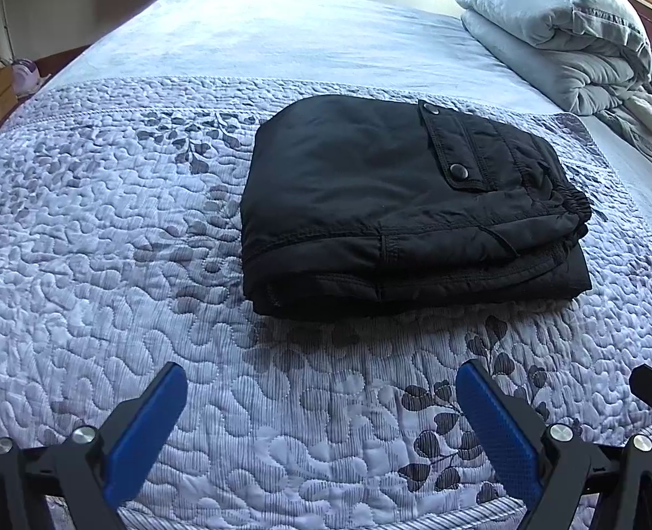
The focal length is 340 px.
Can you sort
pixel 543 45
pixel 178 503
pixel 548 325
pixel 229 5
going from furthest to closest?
pixel 229 5, pixel 543 45, pixel 548 325, pixel 178 503

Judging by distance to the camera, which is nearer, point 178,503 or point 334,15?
point 178,503

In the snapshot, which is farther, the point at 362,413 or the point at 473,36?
the point at 473,36

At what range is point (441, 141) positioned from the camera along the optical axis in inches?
11.79

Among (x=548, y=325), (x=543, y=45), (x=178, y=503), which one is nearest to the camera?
(x=178, y=503)

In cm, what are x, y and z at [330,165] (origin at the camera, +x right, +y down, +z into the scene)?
(0.3, -7.9, 26.3)

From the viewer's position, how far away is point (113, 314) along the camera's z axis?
23.3 cm

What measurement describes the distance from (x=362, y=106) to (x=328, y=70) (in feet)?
1.162

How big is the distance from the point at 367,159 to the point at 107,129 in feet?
1.265

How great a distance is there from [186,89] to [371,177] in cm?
42.1

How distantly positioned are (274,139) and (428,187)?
144 millimetres

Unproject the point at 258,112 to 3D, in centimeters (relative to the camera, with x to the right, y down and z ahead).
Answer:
(-9.7, -22.3, 45.1)

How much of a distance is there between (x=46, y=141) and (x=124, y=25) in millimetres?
684

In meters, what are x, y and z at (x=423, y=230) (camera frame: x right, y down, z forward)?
(0.069, -0.024, 0.230)

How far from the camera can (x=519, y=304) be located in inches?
11.69

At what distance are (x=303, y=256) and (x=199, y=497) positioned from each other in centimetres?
17.7

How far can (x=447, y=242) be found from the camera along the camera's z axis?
227 millimetres

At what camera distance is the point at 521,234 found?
24.2cm

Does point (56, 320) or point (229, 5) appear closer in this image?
point (56, 320)

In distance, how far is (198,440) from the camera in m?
0.193

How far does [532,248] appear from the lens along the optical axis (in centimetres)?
24.8

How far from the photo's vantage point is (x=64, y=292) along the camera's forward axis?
0.770ft

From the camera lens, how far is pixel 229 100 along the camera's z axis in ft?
1.540
